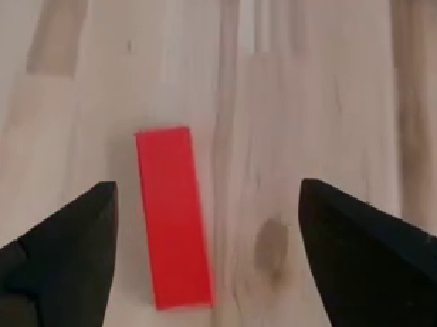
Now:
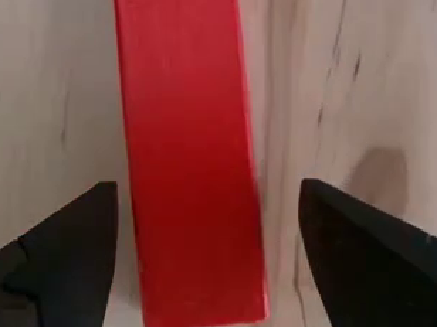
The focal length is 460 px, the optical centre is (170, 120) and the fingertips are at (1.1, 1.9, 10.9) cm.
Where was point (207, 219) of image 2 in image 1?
[182, 252]
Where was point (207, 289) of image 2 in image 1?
[183, 285]
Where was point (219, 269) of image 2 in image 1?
[188, 276]
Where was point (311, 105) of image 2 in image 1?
[236, 197]
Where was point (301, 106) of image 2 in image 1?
[231, 198]
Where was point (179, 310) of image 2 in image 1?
[172, 297]
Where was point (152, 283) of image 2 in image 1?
[157, 283]
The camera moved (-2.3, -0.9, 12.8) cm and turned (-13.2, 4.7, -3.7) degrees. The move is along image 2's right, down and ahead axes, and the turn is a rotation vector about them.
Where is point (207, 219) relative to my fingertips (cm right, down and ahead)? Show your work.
Same point in image 1: (182, 252)
Lens distortion: small
Without the rotation = (182, 252) rotated by (13.2, -4.7, 3.7) degrees = (139, 142)
Disparity in y = 142 - 219 = -77 px
Pixels from centre = 142 - 120 = 22 px
Depth = (focal length · move down - pixels from centre · move ahead) / disparity = (460 · (-0.9) - 22 · 12.8) / (-77) = (-414 - 281.6) / (-77) = -695.6 / (-77) = 9.0 cm
Right of the camera = (x - centre x) · depth / focal length = (207 - 170) · 9.0 / 460 = 0.7 cm
Down from the camera = (y - centre y) · depth / focal length = (219 - 120) · 9.0 / 460 = 1.9 cm
From the fingertips = (right, down, depth) - fingertips = (0.7, 1.9, 9.0) - (1.1, 1.9, 10.9) = (-0.4, 0.0, -1.9) cm
Between the fingers? yes
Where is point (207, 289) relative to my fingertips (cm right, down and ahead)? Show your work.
Same point in image 1: (183, 285)
Lens distortion: small
Without the rotation = (183, 285) rotated by (13.2, -4.7, 3.7) degrees = (139, 172)
Disparity in y = 172 - 289 = -117 px
Pixels from centre = 172 - 120 = 52 px
Depth = (focal length · move down - pixels from centre · move ahead) / disparity = (460 · (-0.9) - 52 · 12.8) / (-117) = (-414 - 665.6) / (-117) = -1079.6 / (-117) = 9.2 cm
Right of the camera = (x - centre x) · depth / focal length = (207 - 170) · 9.2 / 460 = 0.7 cm
Down from the camera = (y - centre y) · depth / focal length = (289 - 120) · 9.2 / 460 = 3.4 cm
From the fingertips = (right, down, depth) - fingertips = (0.7, 3.4, 9.2) - (1.1, 1.9, 10.9) = (-0.4, 1.5, -1.7) cm
Between the fingers? yes
